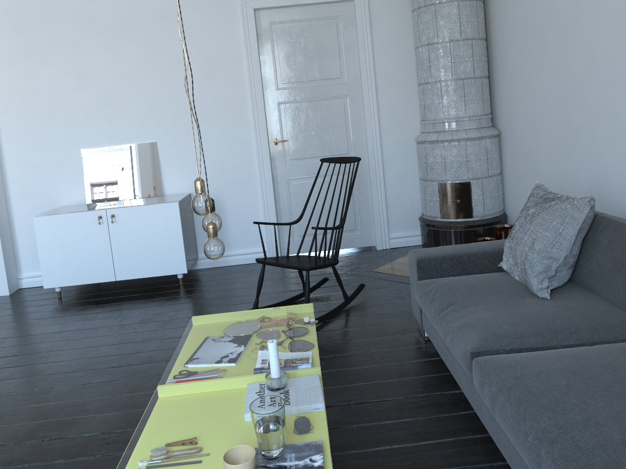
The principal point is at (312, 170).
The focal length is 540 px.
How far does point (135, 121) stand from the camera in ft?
16.3

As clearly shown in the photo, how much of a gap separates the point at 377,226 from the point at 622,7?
114 inches

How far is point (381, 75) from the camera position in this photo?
5015mm

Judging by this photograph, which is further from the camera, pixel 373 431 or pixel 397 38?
pixel 397 38

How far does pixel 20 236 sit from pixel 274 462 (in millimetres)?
6727

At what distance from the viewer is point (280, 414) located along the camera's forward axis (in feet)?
4.78

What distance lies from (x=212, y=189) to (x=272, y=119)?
2.83ft

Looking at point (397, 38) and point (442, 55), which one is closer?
point (442, 55)

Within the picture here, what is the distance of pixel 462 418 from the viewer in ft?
7.42

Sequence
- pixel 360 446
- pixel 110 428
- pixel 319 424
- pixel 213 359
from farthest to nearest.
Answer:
pixel 319 424
pixel 213 359
pixel 110 428
pixel 360 446

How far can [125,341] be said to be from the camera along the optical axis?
11.5ft

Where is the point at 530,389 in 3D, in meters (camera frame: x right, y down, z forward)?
(0.70, 0.70, 1.72)

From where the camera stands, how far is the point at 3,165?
16.2 ft

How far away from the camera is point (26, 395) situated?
2.87 meters

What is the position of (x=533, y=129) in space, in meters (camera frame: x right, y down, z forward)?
(1.62, -0.30, 3.96)

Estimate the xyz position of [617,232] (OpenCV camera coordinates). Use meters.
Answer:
(1.35, 0.28, 2.39)

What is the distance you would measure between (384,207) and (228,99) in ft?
5.84

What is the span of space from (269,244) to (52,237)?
6.14 feet

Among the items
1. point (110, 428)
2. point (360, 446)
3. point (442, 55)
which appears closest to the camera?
point (360, 446)

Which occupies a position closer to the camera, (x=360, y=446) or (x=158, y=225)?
(x=360, y=446)

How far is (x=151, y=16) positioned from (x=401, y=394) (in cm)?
389

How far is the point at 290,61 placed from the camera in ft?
16.5

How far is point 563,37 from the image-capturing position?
340 centimetres
